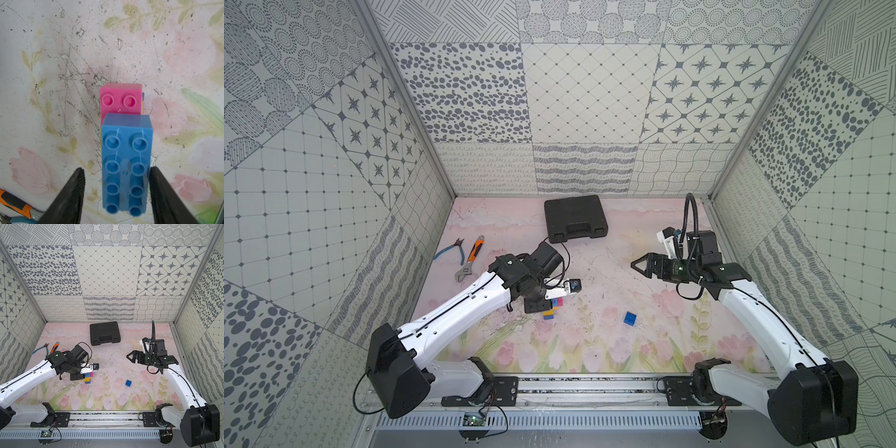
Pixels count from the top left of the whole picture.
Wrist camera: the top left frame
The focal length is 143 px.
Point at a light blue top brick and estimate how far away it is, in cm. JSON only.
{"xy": [127, 165], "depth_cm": 9.1}
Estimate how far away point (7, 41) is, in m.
0.250
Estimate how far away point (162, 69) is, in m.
0.205
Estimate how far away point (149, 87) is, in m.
0.215
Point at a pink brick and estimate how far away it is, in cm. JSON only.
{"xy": [121, 100], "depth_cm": 10.4}
